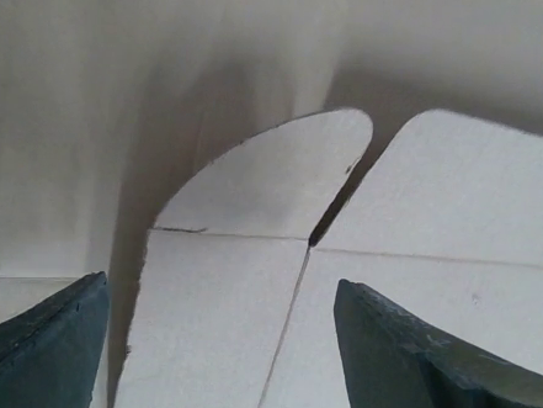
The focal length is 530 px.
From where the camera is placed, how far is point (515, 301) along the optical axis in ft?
0.851

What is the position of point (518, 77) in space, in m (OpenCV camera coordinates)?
(0.099, -0.051, 0.224)

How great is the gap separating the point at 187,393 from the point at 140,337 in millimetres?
33

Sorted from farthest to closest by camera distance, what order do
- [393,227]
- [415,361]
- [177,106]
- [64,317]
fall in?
[393,227], [177,106], [64,317], [415,361]

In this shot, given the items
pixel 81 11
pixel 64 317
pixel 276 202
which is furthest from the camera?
pixel 276 202

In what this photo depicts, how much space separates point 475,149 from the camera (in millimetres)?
203

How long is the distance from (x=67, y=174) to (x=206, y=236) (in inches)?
1.93

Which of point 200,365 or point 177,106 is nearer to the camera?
point 177,106

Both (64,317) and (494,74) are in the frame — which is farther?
(494,74)

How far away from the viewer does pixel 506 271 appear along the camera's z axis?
247 millimetres

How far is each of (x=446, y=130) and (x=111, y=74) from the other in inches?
4.56

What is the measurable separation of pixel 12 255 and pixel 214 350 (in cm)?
7.9

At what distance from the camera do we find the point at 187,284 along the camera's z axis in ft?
0.580

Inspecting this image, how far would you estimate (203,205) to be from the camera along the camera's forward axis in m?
0.171

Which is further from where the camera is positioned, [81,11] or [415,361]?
[81,11]

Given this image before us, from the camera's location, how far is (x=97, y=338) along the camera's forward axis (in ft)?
0.450

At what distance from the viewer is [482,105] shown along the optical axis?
0.220m

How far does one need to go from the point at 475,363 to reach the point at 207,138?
0.350 ft

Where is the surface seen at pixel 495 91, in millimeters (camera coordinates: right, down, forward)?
(89, -45, 221)

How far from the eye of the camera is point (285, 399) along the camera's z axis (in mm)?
216

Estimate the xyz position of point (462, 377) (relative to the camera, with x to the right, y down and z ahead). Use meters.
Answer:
(0.029, 0.026, 0.081)

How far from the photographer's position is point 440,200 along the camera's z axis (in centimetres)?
20.9

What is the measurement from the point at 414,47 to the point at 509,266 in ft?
0.371
